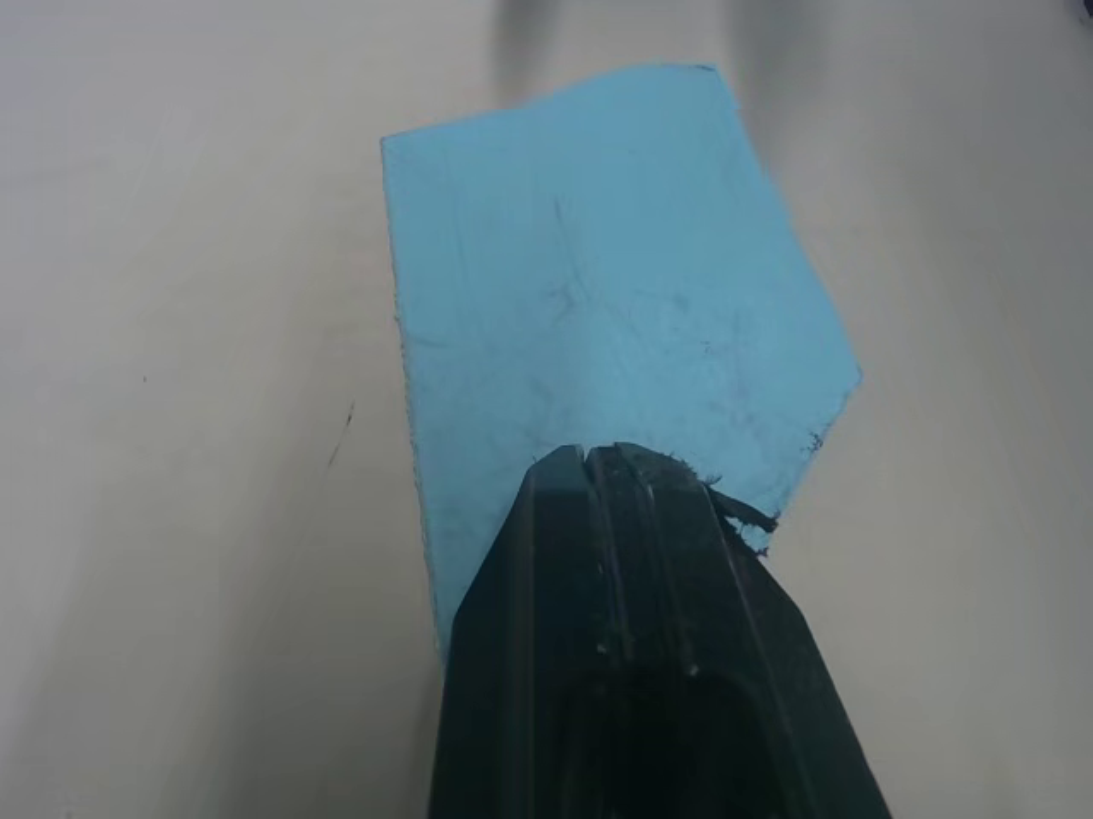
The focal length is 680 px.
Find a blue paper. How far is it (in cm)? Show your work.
Location: (608, 285)
Endpoints: (408, 395), (816, 279)
Apparent span = √((816 - 408)² + (395 - 279)²) = 424 px
Physical span ≈ 7.2 cm
Distance = focal length × physical span / apparent span = 680 × 7.2 / 424 = 11.5 cm
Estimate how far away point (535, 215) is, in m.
0.12
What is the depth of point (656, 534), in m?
0.07
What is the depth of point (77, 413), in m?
0.12
